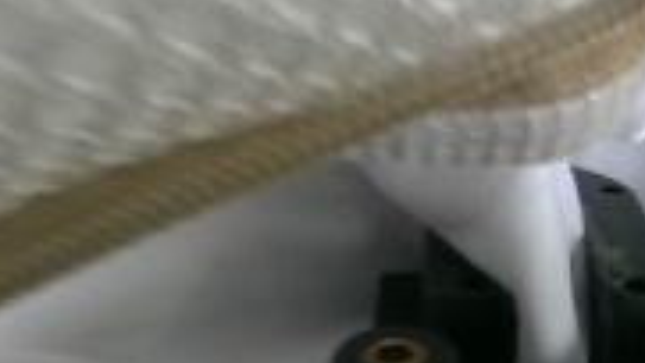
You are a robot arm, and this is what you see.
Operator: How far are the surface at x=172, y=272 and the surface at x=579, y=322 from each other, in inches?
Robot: ~2.3 inches.
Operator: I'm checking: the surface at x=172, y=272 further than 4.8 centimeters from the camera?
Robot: Yes.
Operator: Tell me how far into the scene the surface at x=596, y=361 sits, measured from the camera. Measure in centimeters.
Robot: ~7.5 centimeters.
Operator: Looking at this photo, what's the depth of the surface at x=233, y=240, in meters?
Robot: ~0.115 meters.
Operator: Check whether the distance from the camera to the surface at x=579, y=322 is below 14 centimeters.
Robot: Yes.
